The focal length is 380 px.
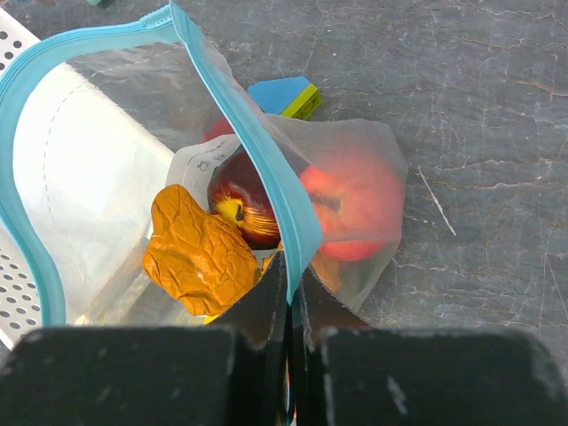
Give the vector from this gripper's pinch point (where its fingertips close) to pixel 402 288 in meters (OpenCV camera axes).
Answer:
(0.103, 0.050, 0.189)

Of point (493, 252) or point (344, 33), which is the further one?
point (344, 33)

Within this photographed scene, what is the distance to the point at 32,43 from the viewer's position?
0.366m

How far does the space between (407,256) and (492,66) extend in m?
0.191

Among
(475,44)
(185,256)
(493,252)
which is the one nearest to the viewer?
(185,256)

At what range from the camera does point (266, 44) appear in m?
0.392

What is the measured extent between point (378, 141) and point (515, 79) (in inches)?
5.32

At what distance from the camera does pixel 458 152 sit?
1.121 feet

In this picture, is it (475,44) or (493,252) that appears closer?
(493,252)

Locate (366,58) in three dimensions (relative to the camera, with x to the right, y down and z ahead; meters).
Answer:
(0.080, -0.150, 0.370)

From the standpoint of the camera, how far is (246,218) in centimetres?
24.7

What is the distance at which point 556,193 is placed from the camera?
1.055 ft

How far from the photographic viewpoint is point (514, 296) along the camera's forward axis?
1.047 feet

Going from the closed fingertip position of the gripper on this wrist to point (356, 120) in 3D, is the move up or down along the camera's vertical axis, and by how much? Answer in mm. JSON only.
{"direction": "up", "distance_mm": 105}

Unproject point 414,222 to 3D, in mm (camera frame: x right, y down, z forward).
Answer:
(118, 8, 343)

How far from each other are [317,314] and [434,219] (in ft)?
0.934

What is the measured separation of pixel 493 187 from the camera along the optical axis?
13.09 inches

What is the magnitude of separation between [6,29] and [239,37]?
22.5 cm

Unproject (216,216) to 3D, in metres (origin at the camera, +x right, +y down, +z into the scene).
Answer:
(-0.043, 0.003, 0.250)

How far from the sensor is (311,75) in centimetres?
37.9

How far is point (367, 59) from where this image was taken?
369 millimetres

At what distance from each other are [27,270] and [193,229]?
279 mm

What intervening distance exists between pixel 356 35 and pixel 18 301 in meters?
0.407

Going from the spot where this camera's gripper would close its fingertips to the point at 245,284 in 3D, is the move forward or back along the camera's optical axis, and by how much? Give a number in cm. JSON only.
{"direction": "forward", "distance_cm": 8.5}

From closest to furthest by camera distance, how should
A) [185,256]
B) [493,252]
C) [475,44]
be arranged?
1. [185,256]
2. [493,252]
3. [475,44]

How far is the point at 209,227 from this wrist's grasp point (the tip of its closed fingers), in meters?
0.106

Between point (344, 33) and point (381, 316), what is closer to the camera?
point (381, 316)
